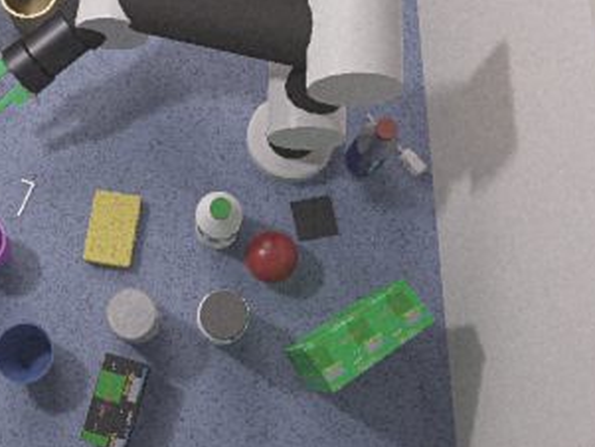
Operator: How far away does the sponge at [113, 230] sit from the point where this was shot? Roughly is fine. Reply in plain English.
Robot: I'd estimate 115 centimetres.
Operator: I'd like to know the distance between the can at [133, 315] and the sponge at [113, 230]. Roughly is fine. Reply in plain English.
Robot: I'd say 16 centimetres.
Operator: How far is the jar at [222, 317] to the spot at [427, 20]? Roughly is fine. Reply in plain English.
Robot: 59 centimetres or so.
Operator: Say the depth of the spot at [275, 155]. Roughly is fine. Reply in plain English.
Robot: The spot at [275, 155] sits about 119 centimetres away.
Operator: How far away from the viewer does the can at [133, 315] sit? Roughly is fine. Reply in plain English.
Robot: I'd say 104 centimetres.
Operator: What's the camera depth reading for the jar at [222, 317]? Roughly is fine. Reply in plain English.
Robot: That's 103 centimetres.
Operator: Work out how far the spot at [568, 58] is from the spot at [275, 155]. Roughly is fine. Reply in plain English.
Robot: It comes to 49 centimetres.
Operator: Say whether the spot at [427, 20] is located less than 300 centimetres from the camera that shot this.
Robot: yes
